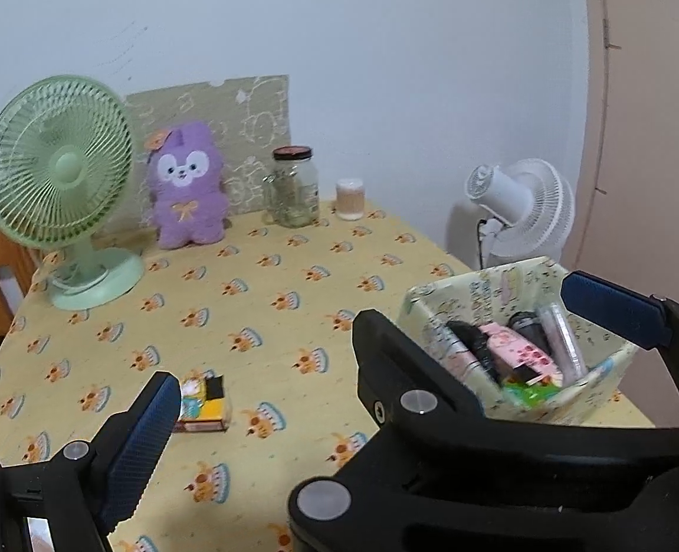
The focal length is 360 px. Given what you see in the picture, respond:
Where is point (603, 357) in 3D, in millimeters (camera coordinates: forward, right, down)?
(292, 271, 80)

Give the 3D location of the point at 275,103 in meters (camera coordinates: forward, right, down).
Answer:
(0.650, -0.120, -0.340)

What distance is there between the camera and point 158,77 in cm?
53.2

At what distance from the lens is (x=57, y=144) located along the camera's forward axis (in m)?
0.303

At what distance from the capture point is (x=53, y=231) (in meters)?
0.341

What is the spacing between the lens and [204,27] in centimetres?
52.0

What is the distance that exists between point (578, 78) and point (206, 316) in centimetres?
132.9

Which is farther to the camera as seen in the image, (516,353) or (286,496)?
(516,353)

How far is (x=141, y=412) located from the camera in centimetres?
8.3

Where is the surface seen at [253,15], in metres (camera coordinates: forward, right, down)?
(0.545, -0.147, -0.494)

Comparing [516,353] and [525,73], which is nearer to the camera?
[516,353]

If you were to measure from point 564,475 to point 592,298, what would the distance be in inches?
4.37

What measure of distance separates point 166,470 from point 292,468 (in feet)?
0.347

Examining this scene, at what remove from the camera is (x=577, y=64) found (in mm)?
885

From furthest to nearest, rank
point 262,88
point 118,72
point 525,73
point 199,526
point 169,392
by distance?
point 525,73, point 262,88, point 118,72, point 199,526, point 169,392

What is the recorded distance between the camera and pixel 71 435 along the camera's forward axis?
25.4cm

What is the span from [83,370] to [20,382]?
94mm

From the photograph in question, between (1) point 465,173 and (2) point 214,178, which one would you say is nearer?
(2) point 214,178

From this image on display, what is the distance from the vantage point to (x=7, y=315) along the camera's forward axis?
1.814 ft

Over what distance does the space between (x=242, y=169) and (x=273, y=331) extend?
0.410 meters

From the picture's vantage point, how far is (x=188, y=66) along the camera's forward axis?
54.6 cm

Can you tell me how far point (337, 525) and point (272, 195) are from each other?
0.642 m

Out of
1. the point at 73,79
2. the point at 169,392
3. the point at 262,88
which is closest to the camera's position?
the point at 169,392
